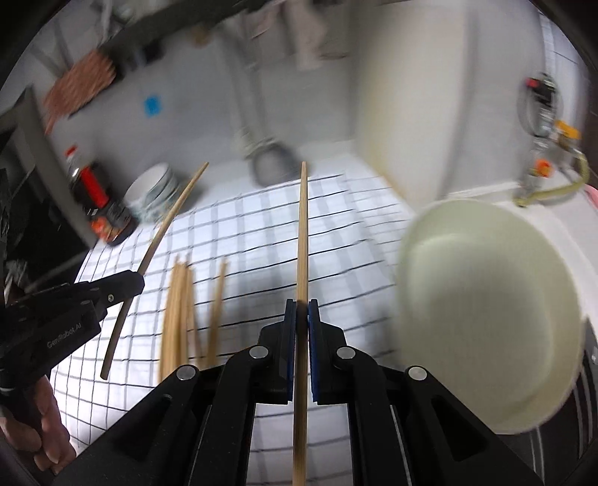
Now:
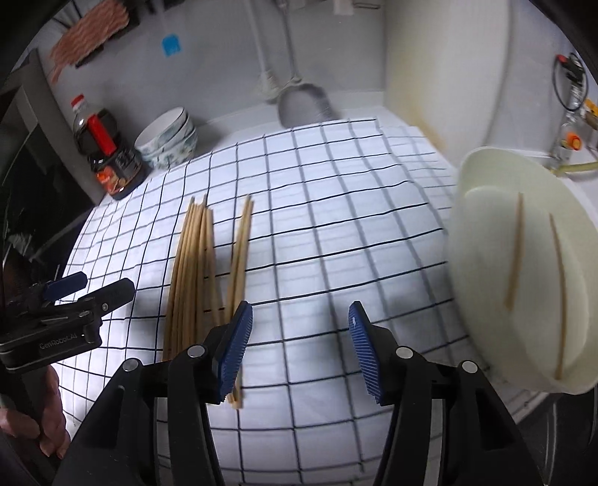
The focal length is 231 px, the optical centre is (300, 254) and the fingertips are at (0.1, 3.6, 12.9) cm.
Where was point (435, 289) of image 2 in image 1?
[377, 343]
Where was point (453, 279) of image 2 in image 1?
[395, 332]
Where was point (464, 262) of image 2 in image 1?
[404, 317]
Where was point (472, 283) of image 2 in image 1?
[411, 336]
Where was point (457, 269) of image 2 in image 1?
[399, 324]
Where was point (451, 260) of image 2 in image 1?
[395, 315]
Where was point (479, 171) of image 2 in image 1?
[425, 227]
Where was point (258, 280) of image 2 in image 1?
[230, 334]
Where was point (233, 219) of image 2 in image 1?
[211, 279]
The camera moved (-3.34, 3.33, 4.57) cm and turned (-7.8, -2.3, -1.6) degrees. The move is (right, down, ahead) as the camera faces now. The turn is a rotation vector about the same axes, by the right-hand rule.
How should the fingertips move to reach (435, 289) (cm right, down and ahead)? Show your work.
Match in image 1: (377, 343)
Lens distortion: too large to triangulate
Depth by eye ≈ 18.9 cm
Right of the camera ≈ 12.9 cm
Down from the camera ≈ 3.3 cm
From the fingertips = (right, down, depth) - fingertips = (12.9, 3.3, 18.9) - (0.1, 3.6, 12.9) = (12.8, -0.3, 6.0) cm
Between the fingers? no
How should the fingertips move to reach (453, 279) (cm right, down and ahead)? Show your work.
Match in image 1: (395, 332)
Lens distortion: too large to triangulate
Depth by eye ≈ 17.8 cm
Right of the camera ≈ 14.2 cm
Down from the camera ≈ 2.3 cm
From the fingertips = (right, down, depth) - fingertips = (14.2, 2.3, 17.8) - (0.1, 3.6, 12.9) = (14.1, -1.3, 4.9) cm
Between the fingers? no
